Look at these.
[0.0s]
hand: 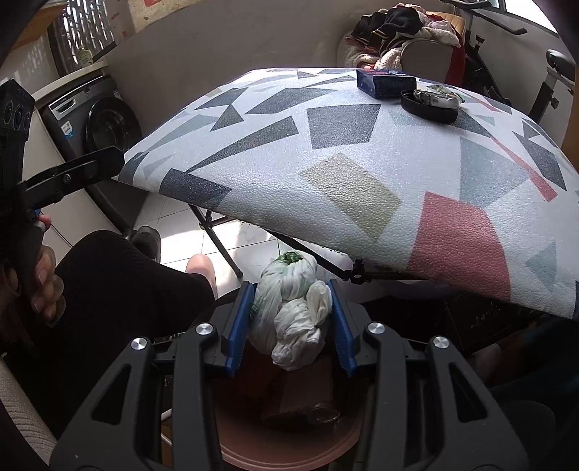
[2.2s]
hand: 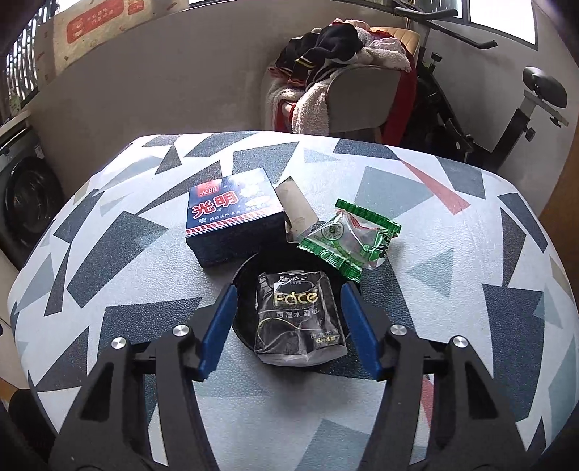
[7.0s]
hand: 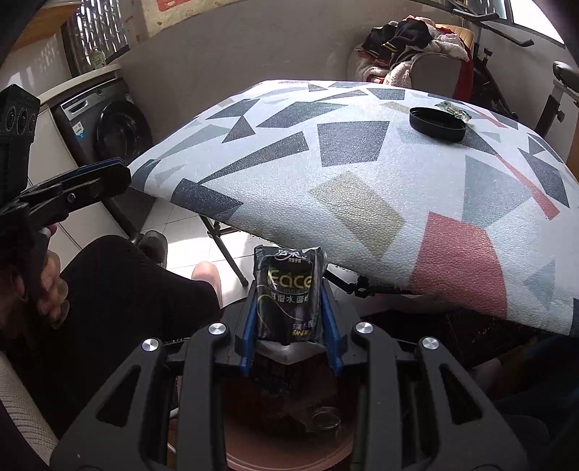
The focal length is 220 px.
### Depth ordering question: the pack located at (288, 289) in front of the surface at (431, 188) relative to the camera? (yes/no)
Yes

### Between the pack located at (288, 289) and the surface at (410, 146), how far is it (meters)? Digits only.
0.229

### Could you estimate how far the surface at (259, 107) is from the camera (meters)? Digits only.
0.425

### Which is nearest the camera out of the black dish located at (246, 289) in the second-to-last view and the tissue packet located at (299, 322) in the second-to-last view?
tissue packet

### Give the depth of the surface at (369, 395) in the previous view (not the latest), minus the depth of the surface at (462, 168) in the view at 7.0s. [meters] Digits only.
-0.077

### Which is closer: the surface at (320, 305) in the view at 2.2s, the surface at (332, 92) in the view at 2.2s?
surface at (320, 305) in the view at 2.2s

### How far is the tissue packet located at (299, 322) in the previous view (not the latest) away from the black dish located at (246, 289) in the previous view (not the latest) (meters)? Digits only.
0.056

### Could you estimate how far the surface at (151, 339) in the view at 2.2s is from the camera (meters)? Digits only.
0.140

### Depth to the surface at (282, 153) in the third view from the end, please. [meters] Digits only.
0.214

